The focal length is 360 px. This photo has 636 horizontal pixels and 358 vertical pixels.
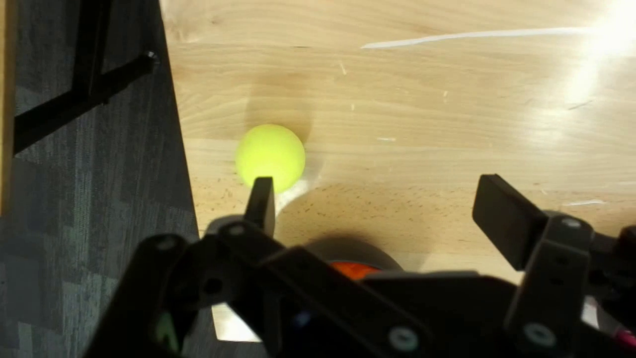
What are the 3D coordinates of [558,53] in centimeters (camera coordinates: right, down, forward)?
(19.0, -10.1, 29.0)

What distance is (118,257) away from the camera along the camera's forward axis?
1474mm

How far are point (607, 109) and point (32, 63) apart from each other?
1.45 metres

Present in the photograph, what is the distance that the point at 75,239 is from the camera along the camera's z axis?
4.780 feet

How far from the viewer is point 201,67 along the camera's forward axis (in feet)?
1.03

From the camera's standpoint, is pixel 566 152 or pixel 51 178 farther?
pixel 51 178

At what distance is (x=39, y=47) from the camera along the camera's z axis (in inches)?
44.19

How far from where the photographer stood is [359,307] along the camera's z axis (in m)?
0.07

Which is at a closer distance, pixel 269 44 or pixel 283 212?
pixel 269 44

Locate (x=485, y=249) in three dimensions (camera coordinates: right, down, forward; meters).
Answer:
(0.172, 0.071, 0.377)

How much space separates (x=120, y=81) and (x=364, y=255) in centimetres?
84.0

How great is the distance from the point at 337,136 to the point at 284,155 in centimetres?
5.9

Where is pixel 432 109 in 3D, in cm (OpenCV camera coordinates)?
(9.8, -6.2, 31.7)

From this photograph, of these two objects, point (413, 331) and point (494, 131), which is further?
point (494, 131)

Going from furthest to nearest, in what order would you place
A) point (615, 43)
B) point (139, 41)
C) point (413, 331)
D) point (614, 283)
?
point (139, 41) → point (615, 43) → point (614, 283) → point (413, 331)

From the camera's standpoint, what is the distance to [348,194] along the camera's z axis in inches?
14.10

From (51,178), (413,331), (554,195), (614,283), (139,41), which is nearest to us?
(413,331)

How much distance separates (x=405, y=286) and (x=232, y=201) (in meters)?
0.30

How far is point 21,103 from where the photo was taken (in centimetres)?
120.9

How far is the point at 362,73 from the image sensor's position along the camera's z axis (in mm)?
307

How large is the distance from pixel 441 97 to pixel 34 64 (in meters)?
1.34

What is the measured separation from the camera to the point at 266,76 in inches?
12.36

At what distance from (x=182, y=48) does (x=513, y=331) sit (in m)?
0.32
